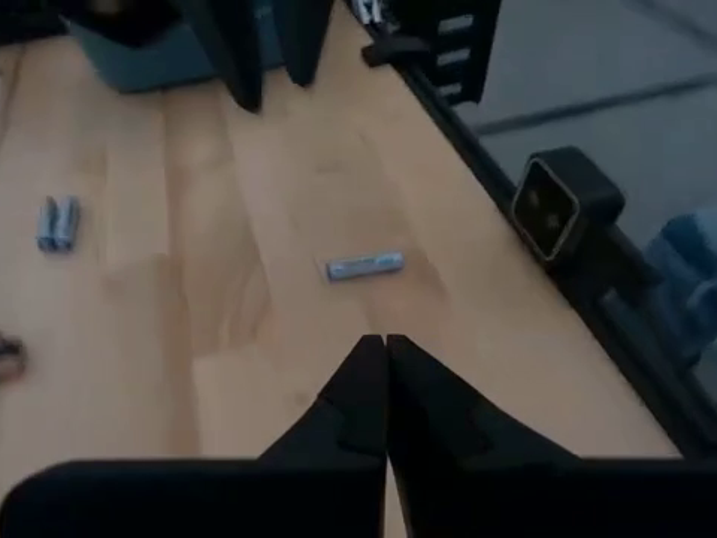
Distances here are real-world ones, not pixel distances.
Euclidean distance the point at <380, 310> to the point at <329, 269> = 3.9 cm
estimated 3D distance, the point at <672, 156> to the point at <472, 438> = 185.3 cm
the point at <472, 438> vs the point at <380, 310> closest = the point at <472, 438>
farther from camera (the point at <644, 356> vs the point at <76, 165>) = the point at <76, 165>
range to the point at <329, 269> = 27.7 cm
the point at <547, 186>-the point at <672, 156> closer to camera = the point at <547, 186>
